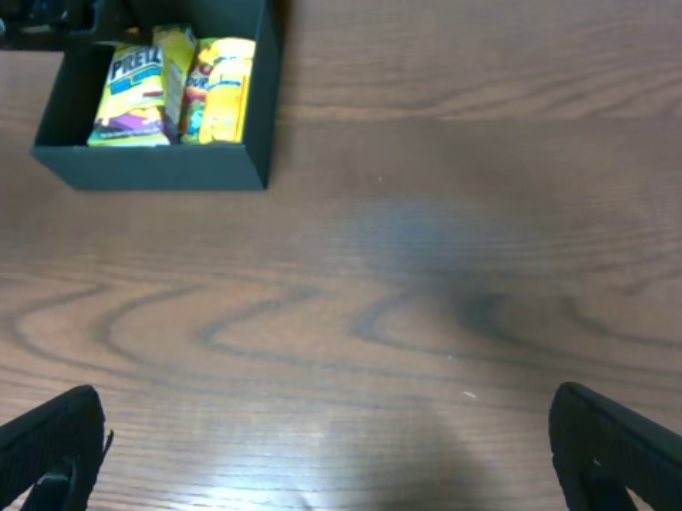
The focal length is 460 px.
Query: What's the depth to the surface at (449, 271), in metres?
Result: Looks like 0.407 metres.
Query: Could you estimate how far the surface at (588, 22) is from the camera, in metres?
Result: Somewhere near 0.498 metres.
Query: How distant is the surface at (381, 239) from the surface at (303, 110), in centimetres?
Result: About 16.8 centimetres apart.
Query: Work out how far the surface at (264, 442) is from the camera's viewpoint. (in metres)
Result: The depth is 0.365 metres.
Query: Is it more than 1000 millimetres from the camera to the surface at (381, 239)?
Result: No.
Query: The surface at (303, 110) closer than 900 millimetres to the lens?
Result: Yes.
